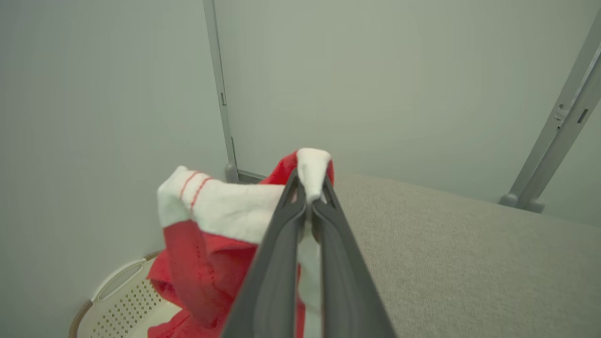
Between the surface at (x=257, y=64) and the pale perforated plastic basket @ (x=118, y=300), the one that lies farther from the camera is the surface at (x=257, y=64).
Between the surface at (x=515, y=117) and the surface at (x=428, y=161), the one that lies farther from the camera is the surface at (x=428, y=161).
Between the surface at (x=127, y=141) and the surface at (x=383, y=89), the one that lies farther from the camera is the surface at (x=383, y=89).
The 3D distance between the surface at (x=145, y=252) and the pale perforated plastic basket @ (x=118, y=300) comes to 11 centimeters.
